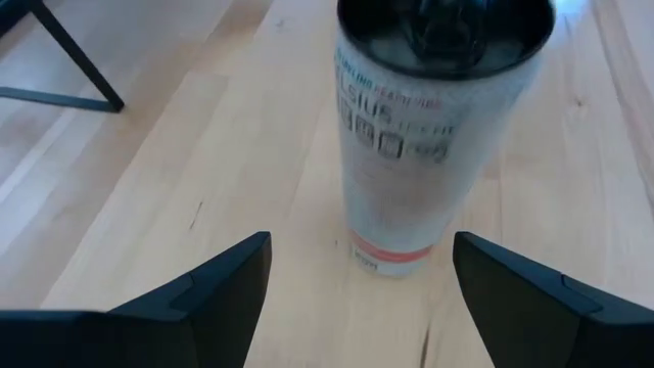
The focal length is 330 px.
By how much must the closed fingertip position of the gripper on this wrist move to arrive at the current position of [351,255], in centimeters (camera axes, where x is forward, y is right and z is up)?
(10.2, 0.3, -2.4)

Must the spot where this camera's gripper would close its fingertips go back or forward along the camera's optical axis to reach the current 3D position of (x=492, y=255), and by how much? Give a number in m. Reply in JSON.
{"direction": "back", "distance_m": 0.025}

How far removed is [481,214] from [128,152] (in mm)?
273

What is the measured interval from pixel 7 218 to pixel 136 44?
20.1cm

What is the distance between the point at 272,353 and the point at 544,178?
0.702ft

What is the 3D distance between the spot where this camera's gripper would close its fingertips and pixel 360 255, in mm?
84

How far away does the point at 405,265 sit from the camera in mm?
183

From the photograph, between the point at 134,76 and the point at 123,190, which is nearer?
the point at 123,190

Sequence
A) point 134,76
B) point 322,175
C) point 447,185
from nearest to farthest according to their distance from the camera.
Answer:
point 447,185 < point 322,175 < point 134,76

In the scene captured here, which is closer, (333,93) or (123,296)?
(123,296)

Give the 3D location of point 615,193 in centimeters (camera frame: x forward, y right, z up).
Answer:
(22.3, 19.4, -0.4)

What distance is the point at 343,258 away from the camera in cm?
21.1

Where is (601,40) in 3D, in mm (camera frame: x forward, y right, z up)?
(303, 251, 136)

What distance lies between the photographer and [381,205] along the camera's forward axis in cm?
13.3

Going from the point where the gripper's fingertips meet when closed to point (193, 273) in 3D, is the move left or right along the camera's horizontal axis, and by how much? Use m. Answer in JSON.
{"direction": "left", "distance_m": 0.041}

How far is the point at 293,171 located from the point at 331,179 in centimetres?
2.9

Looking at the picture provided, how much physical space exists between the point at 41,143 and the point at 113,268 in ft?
0.488

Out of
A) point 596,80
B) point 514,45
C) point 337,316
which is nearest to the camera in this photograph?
point 514,45

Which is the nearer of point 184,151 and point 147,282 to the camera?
point 147,282

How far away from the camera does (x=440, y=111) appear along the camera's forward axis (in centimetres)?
8.8

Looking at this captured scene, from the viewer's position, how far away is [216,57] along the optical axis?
0.321 m

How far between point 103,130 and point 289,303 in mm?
222

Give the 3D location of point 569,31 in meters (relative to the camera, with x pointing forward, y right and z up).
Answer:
(0.312, 0.228, 0.149)

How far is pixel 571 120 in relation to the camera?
0.257 m

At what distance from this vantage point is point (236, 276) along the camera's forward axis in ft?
0.250

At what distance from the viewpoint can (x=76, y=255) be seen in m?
0.222

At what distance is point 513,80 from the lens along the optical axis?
0.278 feet
